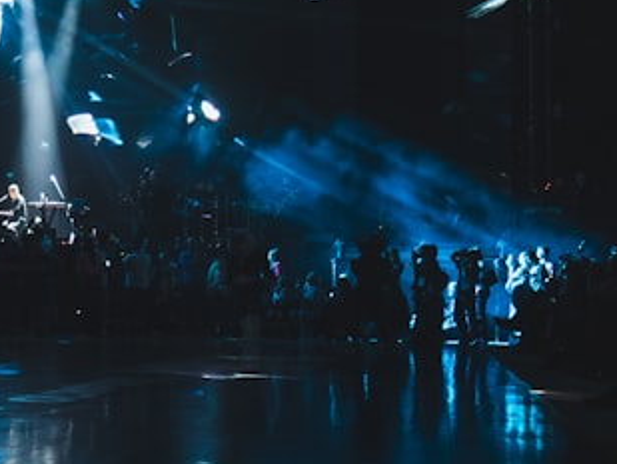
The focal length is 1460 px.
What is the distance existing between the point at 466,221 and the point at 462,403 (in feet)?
42.5

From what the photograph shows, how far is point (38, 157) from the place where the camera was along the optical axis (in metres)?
23.6

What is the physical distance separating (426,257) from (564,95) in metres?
2.77

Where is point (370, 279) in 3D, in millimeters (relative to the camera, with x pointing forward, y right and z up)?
(18427, 744, -579)

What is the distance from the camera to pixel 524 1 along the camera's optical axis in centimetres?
1817

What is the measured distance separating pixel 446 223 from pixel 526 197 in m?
3.76

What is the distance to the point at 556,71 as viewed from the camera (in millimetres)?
16958

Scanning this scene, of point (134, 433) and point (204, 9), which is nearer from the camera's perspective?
point (134, 433)

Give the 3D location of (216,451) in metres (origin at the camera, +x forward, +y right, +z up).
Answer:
(5.63, -0.36, -0.84)

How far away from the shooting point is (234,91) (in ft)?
75.3

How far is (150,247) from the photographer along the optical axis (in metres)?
21.3

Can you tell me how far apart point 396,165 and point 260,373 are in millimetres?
11048

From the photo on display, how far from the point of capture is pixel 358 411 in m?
7.92

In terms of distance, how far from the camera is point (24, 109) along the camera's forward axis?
927 inches

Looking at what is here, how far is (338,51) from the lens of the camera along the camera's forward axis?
2244 centimetres

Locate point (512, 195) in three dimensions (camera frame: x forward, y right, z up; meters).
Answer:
(19.60, 2.62, 0.49)

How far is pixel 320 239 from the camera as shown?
2204cm

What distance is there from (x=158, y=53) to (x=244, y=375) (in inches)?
507

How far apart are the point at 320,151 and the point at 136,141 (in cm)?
300
